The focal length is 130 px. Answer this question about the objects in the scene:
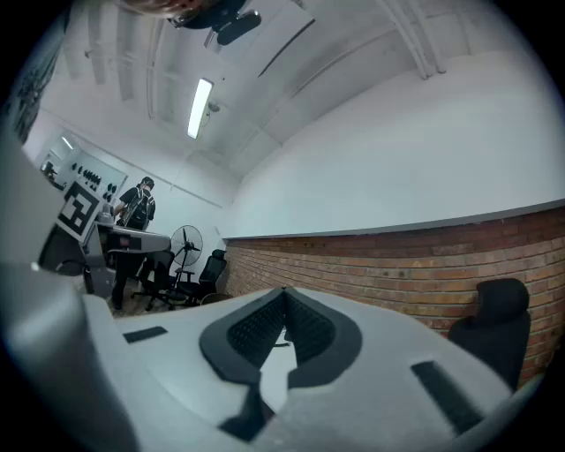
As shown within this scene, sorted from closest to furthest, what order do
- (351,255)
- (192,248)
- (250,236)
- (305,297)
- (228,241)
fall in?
1. (305,297)
2. (351,255)
3. (250,236)
4. (192,248)
5. (228,241)

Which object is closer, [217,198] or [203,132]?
[203,132]

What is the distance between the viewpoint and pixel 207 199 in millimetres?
2822

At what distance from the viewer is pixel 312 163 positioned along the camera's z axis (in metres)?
1.266

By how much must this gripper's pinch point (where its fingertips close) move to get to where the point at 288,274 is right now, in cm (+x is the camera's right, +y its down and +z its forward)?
(4.1, 41.6, 104.0)

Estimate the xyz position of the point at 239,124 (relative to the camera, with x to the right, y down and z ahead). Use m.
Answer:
(-0.761, -1.668, 1.909)

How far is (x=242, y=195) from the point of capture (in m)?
2.755

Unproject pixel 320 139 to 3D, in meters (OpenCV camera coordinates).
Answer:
(0.407, -0.925, 1.321)

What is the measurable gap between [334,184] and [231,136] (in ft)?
7.421

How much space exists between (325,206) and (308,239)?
0.338 meters

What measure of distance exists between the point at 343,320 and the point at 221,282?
9.182 feet

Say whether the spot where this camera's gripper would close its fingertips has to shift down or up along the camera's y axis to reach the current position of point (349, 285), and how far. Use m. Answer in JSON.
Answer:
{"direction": "down", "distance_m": 0.335}

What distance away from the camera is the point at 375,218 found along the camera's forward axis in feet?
2.092

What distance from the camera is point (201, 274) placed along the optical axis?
2.056 m

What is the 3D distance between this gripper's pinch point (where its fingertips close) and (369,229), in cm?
73.7

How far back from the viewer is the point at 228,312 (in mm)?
69

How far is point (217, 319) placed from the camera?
0.061 meters

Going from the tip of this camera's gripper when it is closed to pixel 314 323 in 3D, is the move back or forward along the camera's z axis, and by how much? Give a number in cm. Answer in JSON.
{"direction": "back", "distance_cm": 3.4}

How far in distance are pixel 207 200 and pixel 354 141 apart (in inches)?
119.29

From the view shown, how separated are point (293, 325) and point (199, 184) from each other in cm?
347.5

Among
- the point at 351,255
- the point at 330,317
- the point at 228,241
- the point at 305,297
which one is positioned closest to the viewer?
the point at 330,317

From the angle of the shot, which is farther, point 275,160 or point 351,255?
point 275,160

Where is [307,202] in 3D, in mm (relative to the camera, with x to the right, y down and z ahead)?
(198, -172, 1114)

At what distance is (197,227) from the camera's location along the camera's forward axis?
2588mm

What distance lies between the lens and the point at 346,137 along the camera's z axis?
102.8cm

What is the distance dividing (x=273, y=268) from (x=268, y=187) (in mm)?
1120

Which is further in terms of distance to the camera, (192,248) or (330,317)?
(192,248)
